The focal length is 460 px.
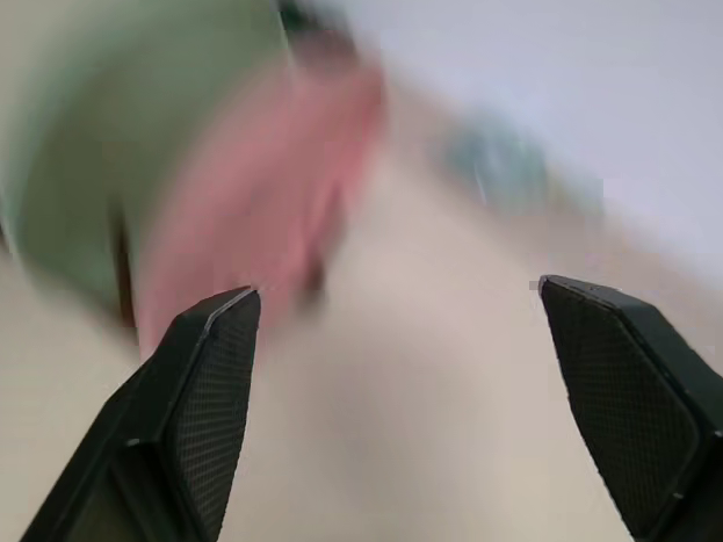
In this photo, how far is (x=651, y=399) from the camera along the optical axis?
2.58 inches

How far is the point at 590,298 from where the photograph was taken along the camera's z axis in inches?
3.25

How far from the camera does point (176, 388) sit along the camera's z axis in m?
0.062

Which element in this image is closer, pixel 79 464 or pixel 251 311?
pixel 79 464

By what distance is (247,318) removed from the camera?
93mm

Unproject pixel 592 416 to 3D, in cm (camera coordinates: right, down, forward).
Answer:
(4.1, 2.6, 8.2)

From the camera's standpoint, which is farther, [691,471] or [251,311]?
[251,311]

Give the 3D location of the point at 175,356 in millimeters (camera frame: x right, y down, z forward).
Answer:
(-27, 13, 67)

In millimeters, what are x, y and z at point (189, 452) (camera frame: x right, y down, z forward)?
(-24, 25, 63)

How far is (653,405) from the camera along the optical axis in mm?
65

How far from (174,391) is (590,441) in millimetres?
72

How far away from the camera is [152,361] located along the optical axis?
0.067 m

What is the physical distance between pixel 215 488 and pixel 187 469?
0.038ft

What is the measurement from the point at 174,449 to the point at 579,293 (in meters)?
0.074

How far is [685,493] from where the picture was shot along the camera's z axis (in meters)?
0.061

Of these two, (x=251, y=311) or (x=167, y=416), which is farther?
(x=251, y=311)

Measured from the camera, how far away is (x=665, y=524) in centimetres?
6.4

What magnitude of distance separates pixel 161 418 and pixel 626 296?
0.253 feet

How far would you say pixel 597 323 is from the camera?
0.080 meters

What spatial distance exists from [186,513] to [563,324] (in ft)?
0.252
